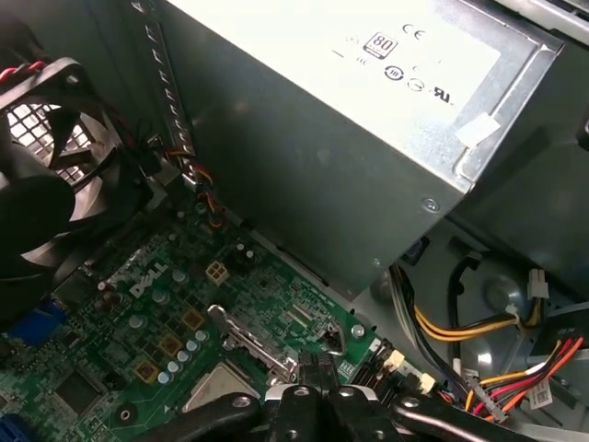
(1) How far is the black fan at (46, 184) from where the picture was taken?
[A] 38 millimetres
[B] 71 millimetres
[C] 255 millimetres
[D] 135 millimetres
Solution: D
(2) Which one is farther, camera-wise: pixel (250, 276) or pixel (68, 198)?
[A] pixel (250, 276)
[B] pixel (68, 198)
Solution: A
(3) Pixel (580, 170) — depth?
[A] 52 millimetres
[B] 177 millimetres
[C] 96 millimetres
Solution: B
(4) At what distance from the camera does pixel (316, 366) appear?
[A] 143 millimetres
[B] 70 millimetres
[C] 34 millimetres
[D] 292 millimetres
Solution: A
